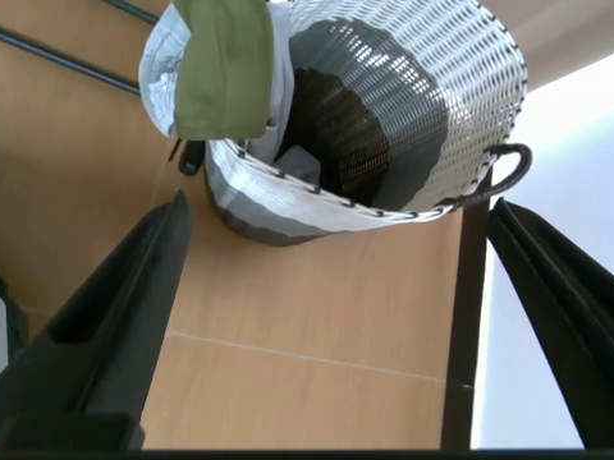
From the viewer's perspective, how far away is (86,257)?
73.7 centimetres

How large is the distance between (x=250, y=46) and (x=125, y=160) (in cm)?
50.6

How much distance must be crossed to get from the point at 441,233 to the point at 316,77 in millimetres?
539

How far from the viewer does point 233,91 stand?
1.226 ft

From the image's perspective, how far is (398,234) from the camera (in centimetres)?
103.0

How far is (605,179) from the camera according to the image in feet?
2.79

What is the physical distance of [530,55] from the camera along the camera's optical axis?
944mm

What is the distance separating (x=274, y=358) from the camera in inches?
33.28

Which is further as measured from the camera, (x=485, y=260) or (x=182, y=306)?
(x=485, y=260)

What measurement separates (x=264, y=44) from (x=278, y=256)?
21.74 inches

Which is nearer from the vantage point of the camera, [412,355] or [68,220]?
[68,220]

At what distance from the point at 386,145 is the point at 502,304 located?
0.47 m

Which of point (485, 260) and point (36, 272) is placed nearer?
point (36, 272)

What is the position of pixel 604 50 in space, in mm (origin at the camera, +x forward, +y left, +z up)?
(874, -639, 386)

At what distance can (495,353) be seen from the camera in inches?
37.48

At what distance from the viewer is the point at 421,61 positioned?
0.72m

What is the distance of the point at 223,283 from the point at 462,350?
62.3 centimetres

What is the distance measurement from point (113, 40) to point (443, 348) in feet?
3.31

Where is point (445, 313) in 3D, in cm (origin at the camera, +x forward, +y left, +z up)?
(105.9, -35.7, -21.6)

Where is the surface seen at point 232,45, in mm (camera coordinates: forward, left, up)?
(349, 63, 155)

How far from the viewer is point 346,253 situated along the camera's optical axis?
94.8 centimetres
